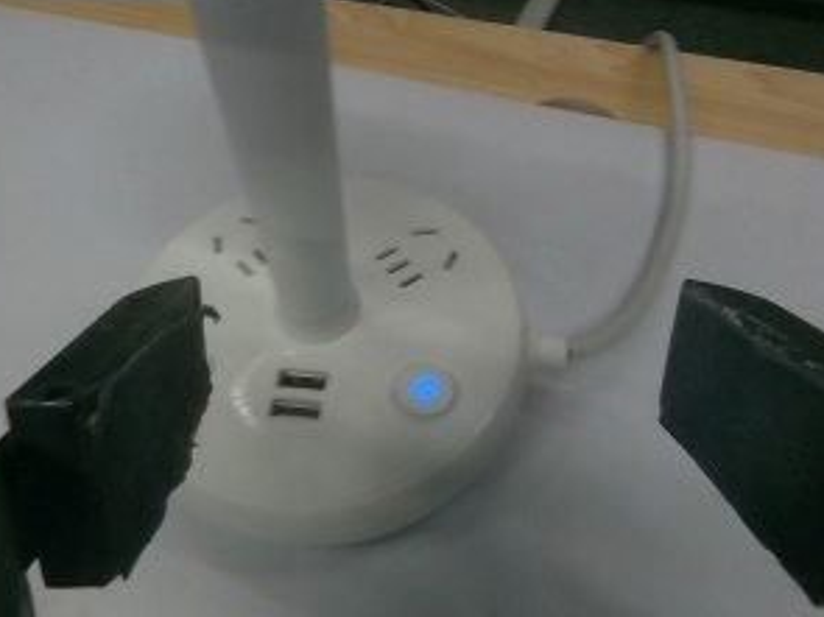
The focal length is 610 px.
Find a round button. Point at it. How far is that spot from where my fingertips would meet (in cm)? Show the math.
Where the fingertips would meet: at (421, 317), depth: about 11.2 cm
Round button: at (425, 386), depth: about 15.6 cm
Ahead = object depth - fingertip depth = 15.6 - 11.2 = 4.4 cm
Right of the fingertips: about 0.5 cm
Down from the fingertips: about 2.1 cm
Total distance = sqrt(ahead^2 + right^2 + down^2) = sqrt(4.4^2 + 0.5^2 + 2.1^2) = 4.9 cm
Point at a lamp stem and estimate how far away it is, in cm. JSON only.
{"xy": [263, 43], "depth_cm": 10.1}
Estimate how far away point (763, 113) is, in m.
0.30
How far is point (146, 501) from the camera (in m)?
0.08
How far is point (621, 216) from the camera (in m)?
0.23
